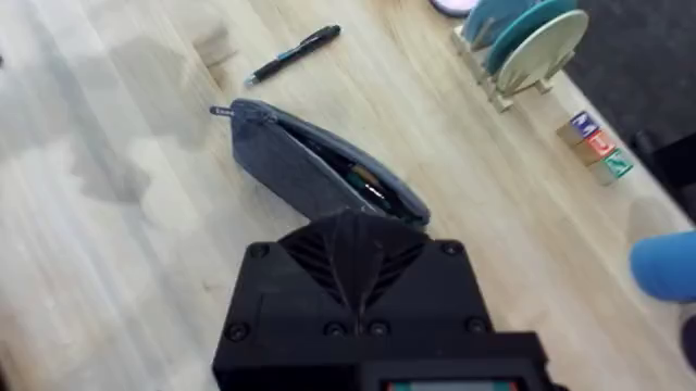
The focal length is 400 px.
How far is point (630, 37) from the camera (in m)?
1.624
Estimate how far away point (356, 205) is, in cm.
39.1
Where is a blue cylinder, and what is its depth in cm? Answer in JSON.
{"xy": [663, 254], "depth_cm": 42.9}
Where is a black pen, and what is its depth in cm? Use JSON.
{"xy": [322, 37], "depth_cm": 50.2}
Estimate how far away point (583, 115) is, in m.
0.484
